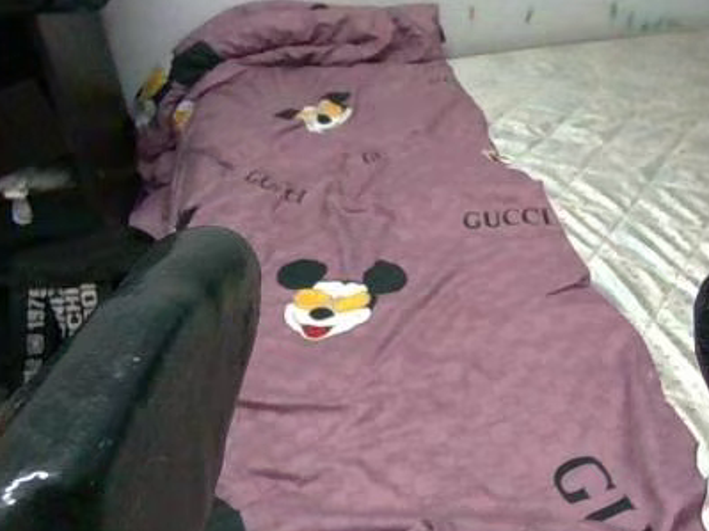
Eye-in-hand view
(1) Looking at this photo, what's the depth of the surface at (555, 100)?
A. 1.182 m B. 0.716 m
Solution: A
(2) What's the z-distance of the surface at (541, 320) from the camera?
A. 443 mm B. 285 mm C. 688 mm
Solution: C
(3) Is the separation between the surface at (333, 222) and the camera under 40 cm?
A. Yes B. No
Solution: B
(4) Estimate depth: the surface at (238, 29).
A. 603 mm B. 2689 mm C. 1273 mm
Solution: C
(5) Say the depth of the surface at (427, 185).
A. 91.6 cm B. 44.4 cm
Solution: A
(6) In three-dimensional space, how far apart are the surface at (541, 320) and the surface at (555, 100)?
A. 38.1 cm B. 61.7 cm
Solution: B
